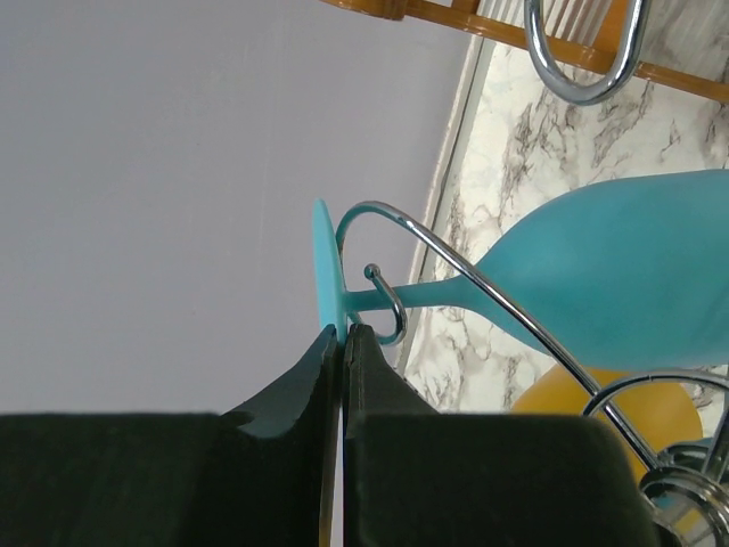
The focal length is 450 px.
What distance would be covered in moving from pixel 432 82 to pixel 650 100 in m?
0.24

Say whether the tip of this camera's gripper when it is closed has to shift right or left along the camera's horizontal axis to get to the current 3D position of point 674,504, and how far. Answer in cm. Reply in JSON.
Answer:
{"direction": "right", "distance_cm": 6.7}

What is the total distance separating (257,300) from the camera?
21.72 inches

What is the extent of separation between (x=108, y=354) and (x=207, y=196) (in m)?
0.20

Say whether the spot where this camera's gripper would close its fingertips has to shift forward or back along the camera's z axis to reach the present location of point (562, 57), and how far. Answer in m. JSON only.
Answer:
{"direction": "forward", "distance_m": 0.104}

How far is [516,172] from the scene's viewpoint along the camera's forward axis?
49.4 cm

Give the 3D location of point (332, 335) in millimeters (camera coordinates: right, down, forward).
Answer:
(-11, 16, 131)

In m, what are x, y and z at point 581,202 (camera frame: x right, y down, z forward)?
(0.082, -0.030, 0.171)

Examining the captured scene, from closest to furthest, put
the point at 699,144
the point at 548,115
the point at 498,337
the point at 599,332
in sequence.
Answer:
1. the point at 599,332
2. the point at 699,144
3. the point at 548,115
4. the point at 498,337

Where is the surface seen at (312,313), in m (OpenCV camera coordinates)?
(-0.077, 0.047, 0.613)

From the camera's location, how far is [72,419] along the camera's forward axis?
0.110ft

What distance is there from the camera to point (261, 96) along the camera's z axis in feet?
1.43

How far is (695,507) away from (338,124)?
47.4 cm

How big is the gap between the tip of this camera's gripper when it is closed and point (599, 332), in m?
0.09

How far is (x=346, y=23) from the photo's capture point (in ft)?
1.46

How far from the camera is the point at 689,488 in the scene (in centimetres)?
8.8

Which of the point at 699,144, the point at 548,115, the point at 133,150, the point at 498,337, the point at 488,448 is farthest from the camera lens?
the point at 498,337

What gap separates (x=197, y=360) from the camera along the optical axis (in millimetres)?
545

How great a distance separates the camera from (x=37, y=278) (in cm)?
40.2

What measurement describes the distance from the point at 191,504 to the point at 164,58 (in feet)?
1.42

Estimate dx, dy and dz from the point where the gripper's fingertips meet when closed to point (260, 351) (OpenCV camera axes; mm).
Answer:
(-137, 77, 445)

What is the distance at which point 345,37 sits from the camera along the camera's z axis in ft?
1.48

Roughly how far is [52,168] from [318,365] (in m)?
0.38

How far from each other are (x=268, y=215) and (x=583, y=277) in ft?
1.32

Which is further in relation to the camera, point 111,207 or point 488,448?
point 111,207

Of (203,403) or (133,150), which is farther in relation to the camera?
(203,403)

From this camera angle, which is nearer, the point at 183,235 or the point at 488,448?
the point at 488,448
